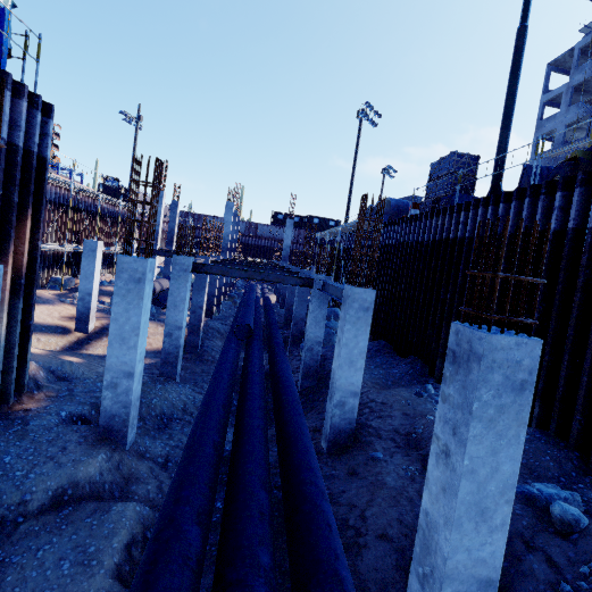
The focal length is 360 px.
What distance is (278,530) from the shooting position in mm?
6548

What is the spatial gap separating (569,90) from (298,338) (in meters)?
42.2

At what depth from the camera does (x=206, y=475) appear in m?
5.45

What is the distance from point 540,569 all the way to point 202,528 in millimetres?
4274

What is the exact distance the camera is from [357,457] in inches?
318

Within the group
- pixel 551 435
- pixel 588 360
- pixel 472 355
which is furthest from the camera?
pixel 551 435

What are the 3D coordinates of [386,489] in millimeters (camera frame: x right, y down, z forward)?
(1705, 3574, 6789)

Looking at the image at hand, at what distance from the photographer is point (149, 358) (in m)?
16.7

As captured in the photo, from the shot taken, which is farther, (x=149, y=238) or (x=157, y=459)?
(x=157, y=459)

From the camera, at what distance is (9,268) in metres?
8.02

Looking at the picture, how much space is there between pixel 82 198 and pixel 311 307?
22843mm

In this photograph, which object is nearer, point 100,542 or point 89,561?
point 89,561

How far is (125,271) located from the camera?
7.73 meters

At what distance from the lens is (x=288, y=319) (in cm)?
2345

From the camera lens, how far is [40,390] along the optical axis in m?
9.61

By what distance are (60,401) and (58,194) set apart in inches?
778

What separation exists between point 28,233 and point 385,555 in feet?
31.2

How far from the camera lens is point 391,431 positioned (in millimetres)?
8914

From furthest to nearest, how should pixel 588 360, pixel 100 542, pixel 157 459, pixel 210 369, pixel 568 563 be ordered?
pixel 210 369 → pixel 157 459 → pixel 588 360 → pixel 100 542 → pixel 568 563

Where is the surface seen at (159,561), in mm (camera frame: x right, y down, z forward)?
(-1380, 2713, 3888)

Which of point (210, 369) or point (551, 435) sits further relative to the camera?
point (210, 369)

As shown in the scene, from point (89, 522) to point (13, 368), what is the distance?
4470 millimetres

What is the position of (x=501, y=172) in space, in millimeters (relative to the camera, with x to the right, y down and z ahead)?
(6795, -4084, 11513)
